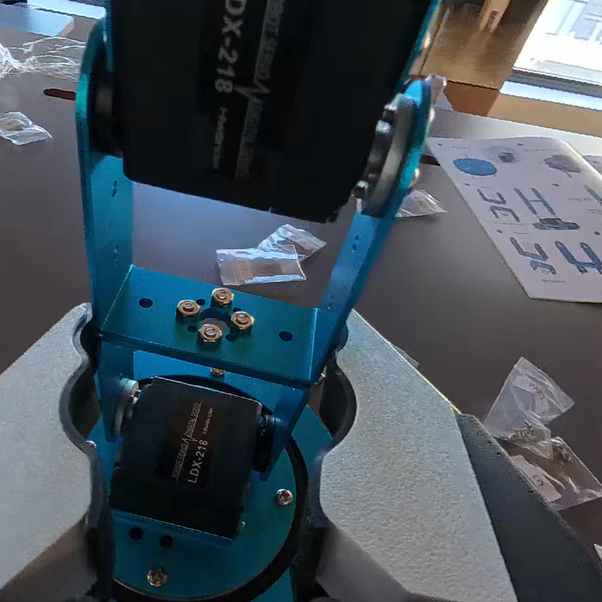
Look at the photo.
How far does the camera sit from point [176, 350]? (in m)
0.114 metres.
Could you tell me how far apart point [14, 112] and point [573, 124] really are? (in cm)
383.3 centimetres.
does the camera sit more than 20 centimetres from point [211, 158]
No.
